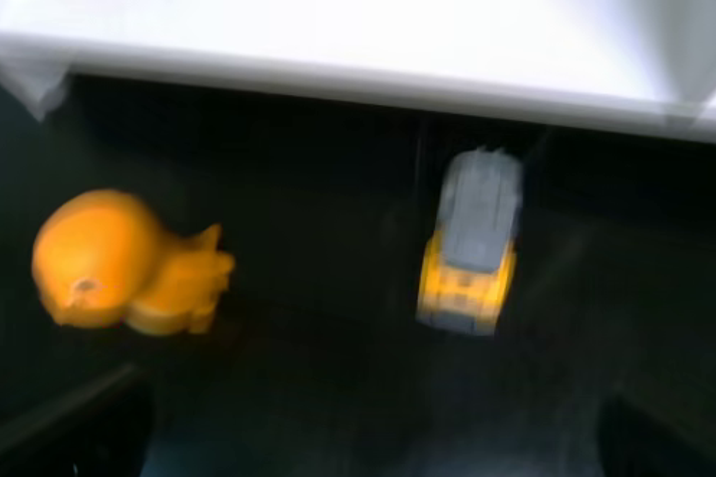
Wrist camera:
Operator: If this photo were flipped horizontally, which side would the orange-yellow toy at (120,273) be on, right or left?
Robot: right
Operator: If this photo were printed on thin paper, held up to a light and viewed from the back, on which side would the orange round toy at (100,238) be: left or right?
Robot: right
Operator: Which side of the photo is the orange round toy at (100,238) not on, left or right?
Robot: right
